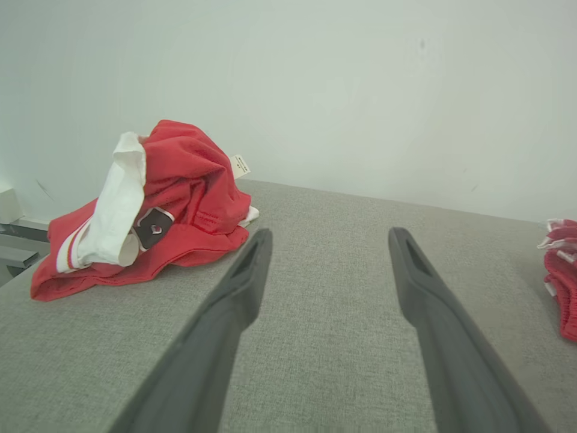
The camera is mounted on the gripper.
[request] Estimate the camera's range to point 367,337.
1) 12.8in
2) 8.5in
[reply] 2) 8.5in
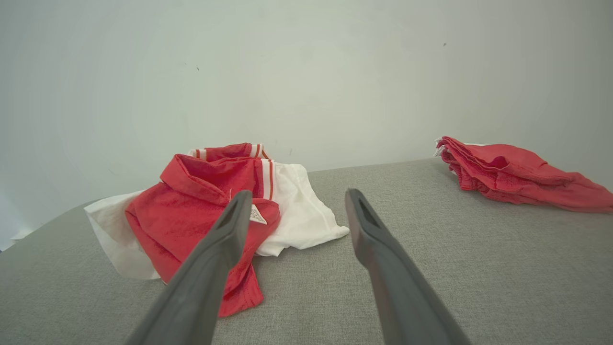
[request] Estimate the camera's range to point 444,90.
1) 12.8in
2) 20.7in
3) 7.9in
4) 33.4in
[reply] 2) 20.7in
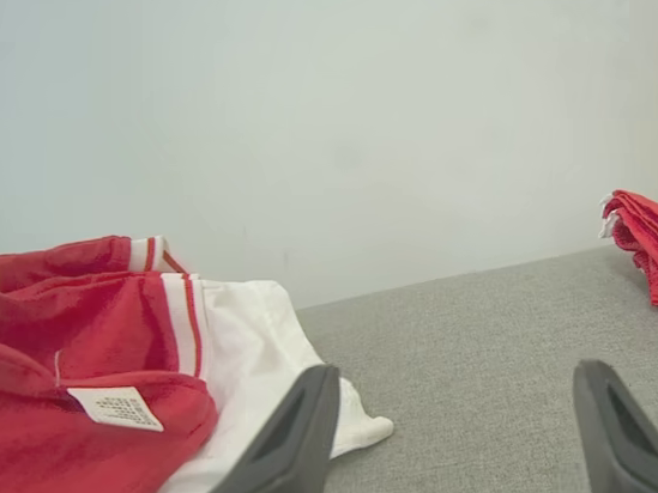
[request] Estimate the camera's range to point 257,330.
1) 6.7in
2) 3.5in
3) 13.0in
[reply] 3) 13.0in
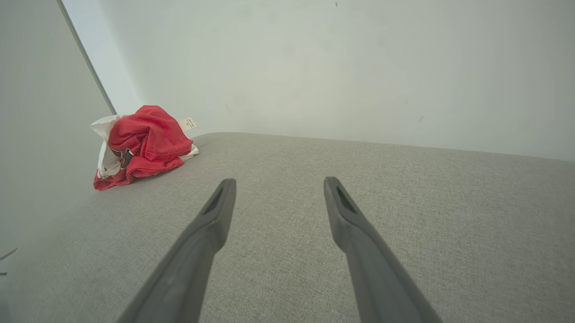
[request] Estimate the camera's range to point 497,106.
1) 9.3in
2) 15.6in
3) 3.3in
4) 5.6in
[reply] 2) 15.6in
